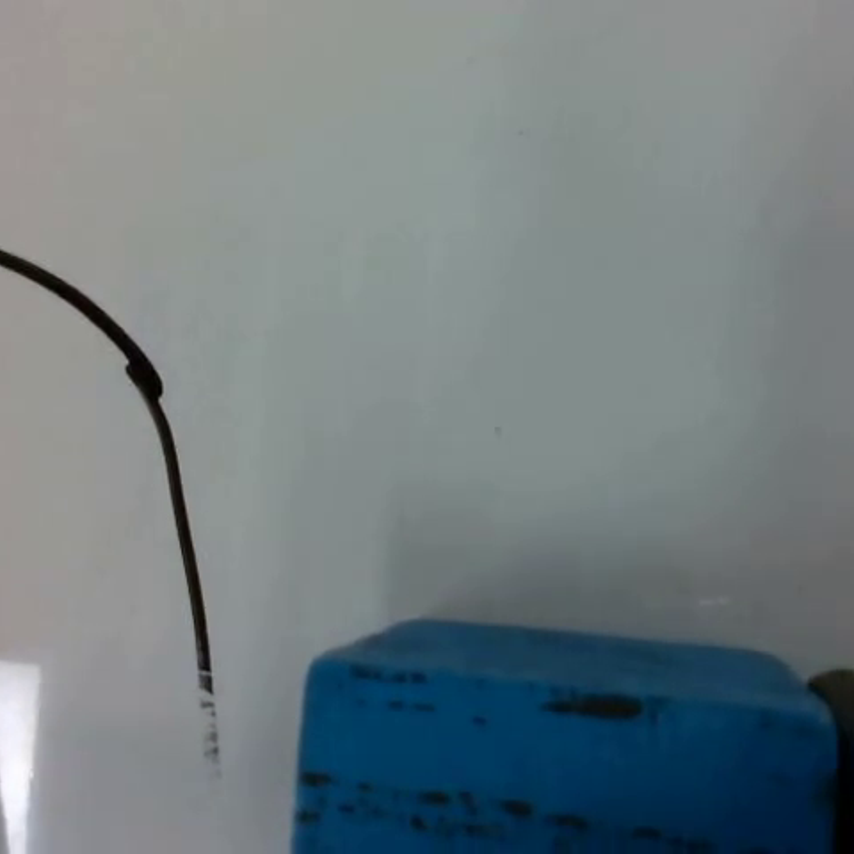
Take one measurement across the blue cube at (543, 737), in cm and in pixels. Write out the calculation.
Physical size: about 5.1 cm
Edges: (301, 737), (835, 737)
Apparent size = 835 - 301 = 534 px
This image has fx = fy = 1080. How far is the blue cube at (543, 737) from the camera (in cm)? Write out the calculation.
Depth = focal length * physical size / apparent size = 1080 * 5.1 / 534 = 10.3 cm
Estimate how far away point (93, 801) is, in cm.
16.3
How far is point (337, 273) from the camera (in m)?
0.17
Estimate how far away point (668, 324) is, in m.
0.16
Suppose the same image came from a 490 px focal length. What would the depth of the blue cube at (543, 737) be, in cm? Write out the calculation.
Depth = focal length * physical size / apparent size = 490 * 5.1 / 534 = 4.7 cm
